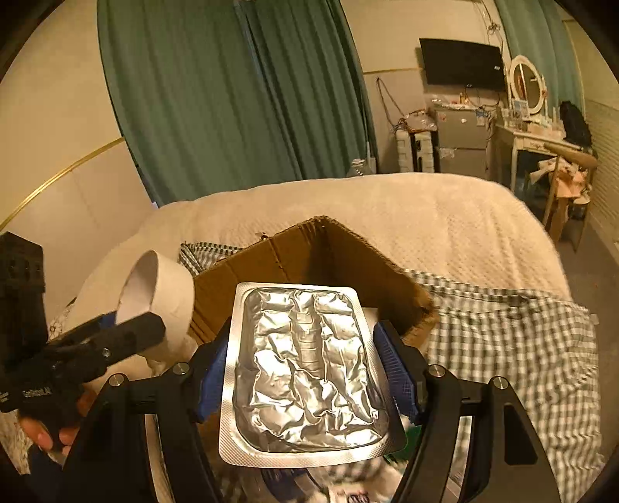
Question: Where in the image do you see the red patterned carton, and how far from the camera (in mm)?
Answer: Red patterned carton not visible

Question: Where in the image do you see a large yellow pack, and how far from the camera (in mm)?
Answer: No large yellow pack visible

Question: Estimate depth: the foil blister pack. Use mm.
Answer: 91 millimetres

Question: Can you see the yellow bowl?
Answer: No

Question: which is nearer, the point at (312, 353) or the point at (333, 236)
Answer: The point at (312, 353)

